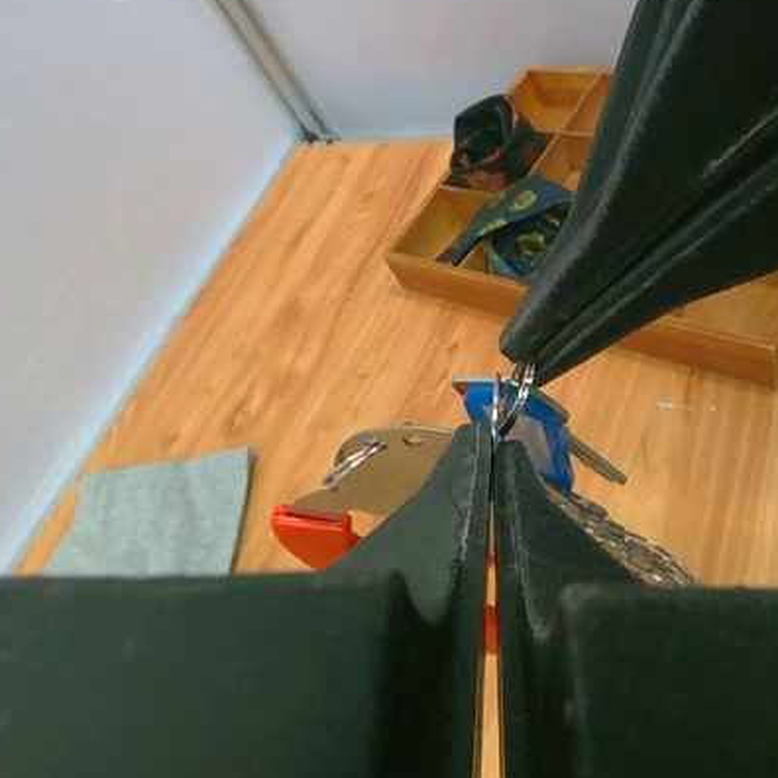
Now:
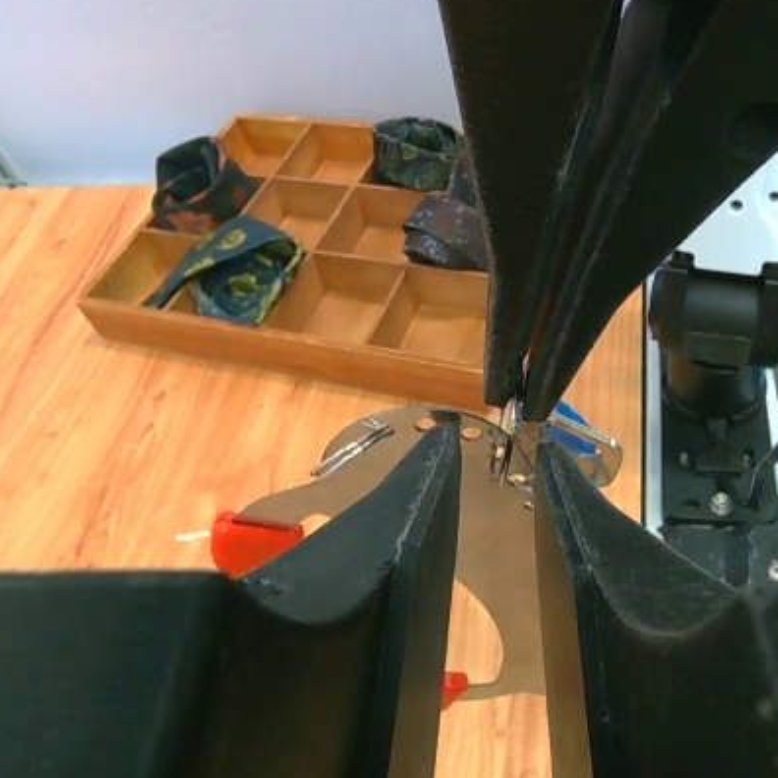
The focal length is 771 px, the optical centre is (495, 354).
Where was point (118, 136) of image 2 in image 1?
[419, 92]
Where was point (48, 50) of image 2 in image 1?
[361, 15]
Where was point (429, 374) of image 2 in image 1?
[715, 346]
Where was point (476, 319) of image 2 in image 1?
[767, 286]
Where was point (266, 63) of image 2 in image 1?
[558, 14]
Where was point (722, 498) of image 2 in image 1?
out of view
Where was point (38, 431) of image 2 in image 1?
[351, 371]
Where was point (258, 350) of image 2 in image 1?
hidden
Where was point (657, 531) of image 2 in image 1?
out of view
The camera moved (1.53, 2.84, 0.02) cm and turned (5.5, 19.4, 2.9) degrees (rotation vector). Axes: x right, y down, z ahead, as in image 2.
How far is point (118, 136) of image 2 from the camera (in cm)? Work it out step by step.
Same point in image 1: (419, 92)
Lens distortion: small
With the camera's turn undone = (419, 92) rotated by (-5.5, -19.4, -2.9) degrees = (129, 163)
Parallax in y = 163 - 136 = 27 px
Pixels from centre = 163 - 354 = -191 px
Depth = (focal length · move down - pixels from centre · move ahead) / parallax = (771 · 2.84 - (-191) · 0.02) / 27 = (2189.64 - (-3.82)) / 27 = 2193.46 / 27 = 81.2 cm
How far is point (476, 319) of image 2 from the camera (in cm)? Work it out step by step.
Same point in image 1: (767, 286)
Lens distortion: small
With the camera's turn undone = (767, 286) rotated by (-5.5, -19.4, -2.9) degrees = (493, 356)
Parallax in y = 356 - 319 = 37 px
Pixels from centre = 356 - 354 = 2 px
Depth = (focal length · move down - pixels from centre · move ahead) / parallax = (771 · 2.84 - 2 · 0.02) / 37 = (2189.64 - 0.04) / 37 = 2189.6 / 37 = 59.2 cm
